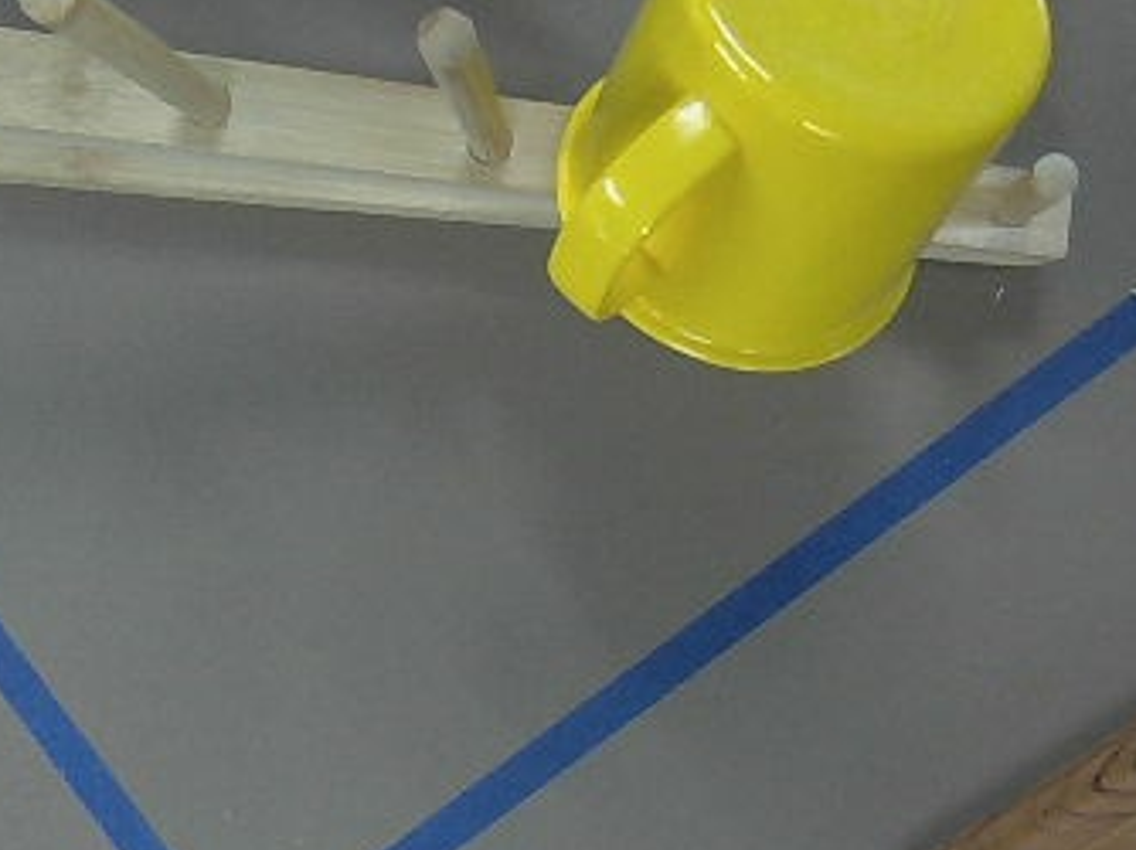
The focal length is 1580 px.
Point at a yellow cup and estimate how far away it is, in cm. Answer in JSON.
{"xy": [838, 49], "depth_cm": 25.3}
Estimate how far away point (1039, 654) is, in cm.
35.9
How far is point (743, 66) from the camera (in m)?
0.250
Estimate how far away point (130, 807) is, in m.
0.378
